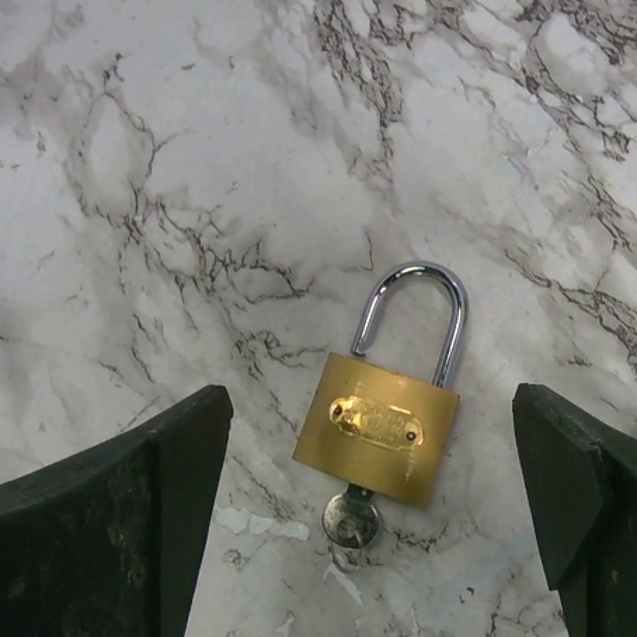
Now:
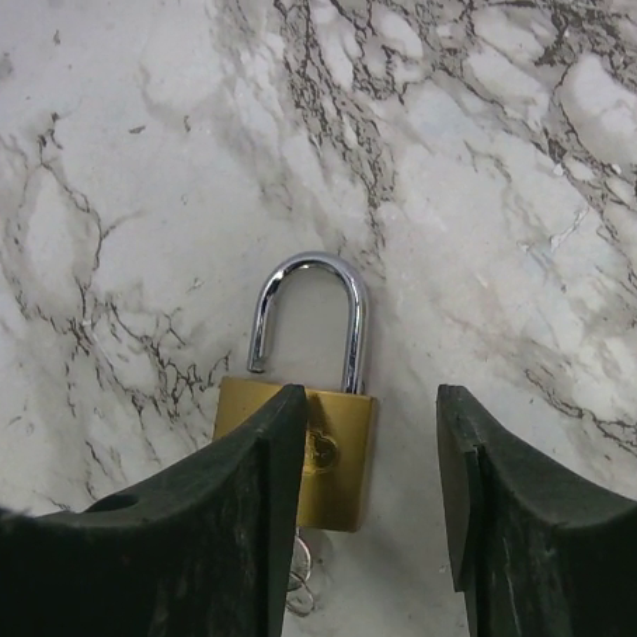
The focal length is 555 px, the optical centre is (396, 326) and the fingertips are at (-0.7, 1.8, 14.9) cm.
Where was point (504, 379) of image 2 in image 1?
[488, 258]
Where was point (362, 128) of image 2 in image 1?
[376, 67]
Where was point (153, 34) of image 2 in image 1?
out of view
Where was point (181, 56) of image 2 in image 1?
[228, 10]
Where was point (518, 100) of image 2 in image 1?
[502, 46]
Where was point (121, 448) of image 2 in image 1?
[164, 318]
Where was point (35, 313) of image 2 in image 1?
[94, 211]
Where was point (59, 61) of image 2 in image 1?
[124, 13]
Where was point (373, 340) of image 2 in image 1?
[382, 229]
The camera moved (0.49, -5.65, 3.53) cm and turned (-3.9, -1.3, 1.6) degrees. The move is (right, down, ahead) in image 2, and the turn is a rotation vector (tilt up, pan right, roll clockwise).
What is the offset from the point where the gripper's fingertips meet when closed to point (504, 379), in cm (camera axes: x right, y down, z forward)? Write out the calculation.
Same point in image 1: (488, 258)
Lens distortion: small
Without the rotation = (488, 258) rotated by (3.9, 1.3, -1.6) degrees = (500, 216)
Shift in y = 216 − 379 = -163 px
Pixels from centre = 216 − 326 = -110 px
Depth = (focal length × move down − pixels from centre × move ahead) / shift = (555 × (-5.65) − (-110) × 3.53) / (-163) = (-3135.75 − (-388.3)) / (-163) = -2747.45 / (-163) = 16.9 cm
Right of the camera = (x − centre x) × depth / focal length = (504 − 396) × 16.9 / 555 = 3.3 cm
Down from the camera = (y − centre y) × depth / focal length = (379 − 326) × 16.9 / 555 = 1.6 cm
Offset = (right, down, depth) − fingertips = (3.3, 1.6, 16.9) − (-0.7, 1.8, 14.9) = (4.0, -0.2, 2.0) cm
Between the fingers? maybe
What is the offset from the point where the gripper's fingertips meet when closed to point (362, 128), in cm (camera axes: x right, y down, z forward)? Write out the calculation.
Same point in image 1: (376, 67)
Lens distortion: small
Without the rotation = (376, 67) rotated by (3.9, 1.3, -1.6) degrees = (380, 20)
Shift in y = 20 − 128 = -108 px
Pixels from centre = 20 − 326 = -306 px
Depth = (focal length × move down − pixels from centre × move ahead) / shift = (555 × (-5.65) − (-306) × 3.53) / (-108) = (-3135.75 − (-1080.18)) / (-108) = -2055.57 / (-108) = 19.0 cm
Right of the camera = (x − centre x) × depth / focal length = (362 − 396) × 19.0 / 555 = -1.2 cm
Down from the camera = (y − centre y) × depth / focal length = (128 − 326) × 19.0 / 555 = -6.8 cm
Offset = (right, down, depth) − fingertips = (-1.2, -6.8, 19.0) − (-0.7, 1.8, 14.9) = (-0.5, -8.6, 4.1) cm
Between the fingers? no
